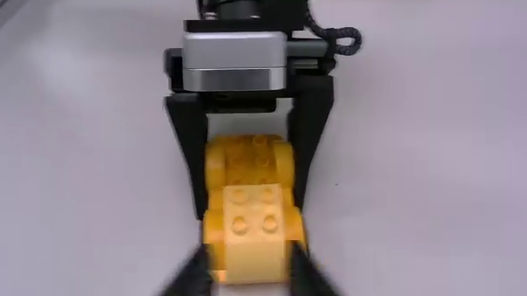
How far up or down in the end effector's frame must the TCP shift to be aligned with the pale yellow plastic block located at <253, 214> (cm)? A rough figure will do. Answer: down by 5 cm
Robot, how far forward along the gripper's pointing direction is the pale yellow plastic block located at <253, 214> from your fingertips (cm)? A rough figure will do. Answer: 8 cm
